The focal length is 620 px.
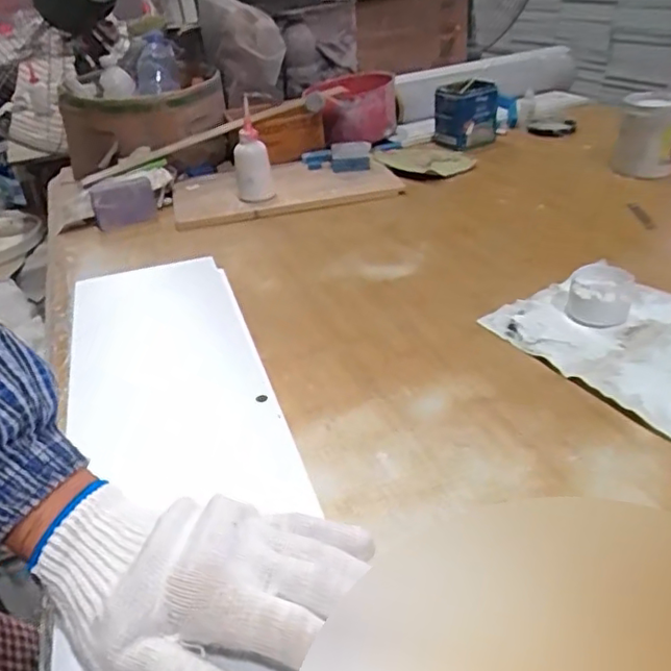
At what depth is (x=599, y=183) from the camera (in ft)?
3.333

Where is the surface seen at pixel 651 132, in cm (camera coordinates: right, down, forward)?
(48.4, -31.0, 95.2)

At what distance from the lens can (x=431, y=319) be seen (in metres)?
0.733

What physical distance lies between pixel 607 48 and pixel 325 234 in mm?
1394

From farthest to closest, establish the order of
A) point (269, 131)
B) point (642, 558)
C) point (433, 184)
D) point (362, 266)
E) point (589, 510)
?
point (269, 131), point (433, 184), point (362, 266), point (589, 510), point (642, 558)

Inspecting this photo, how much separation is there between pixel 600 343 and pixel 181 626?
1.728 feet

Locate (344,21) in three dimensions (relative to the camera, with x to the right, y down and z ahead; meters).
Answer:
(0.021, -0.754, 1.495)

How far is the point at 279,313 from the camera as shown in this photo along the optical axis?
78.2 cm

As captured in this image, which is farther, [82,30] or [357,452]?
[82,30]

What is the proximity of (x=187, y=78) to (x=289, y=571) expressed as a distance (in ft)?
4.615

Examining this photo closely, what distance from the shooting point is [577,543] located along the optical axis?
17.35 inches

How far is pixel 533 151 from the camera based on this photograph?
118.9cm

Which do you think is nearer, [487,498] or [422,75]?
[487,498]

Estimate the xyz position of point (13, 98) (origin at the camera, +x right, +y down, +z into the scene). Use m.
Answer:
(-1.222, -0.898, 2.359)

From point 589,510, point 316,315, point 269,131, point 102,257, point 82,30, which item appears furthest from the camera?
point 82,30

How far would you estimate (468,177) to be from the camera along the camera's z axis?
3.710ft

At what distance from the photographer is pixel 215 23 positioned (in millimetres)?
1343

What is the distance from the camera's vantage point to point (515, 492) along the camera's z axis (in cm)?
49.3

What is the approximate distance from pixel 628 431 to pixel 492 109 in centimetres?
91.6

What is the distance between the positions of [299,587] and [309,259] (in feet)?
2.240

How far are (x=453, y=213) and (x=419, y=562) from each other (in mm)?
693

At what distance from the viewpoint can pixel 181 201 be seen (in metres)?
1.151
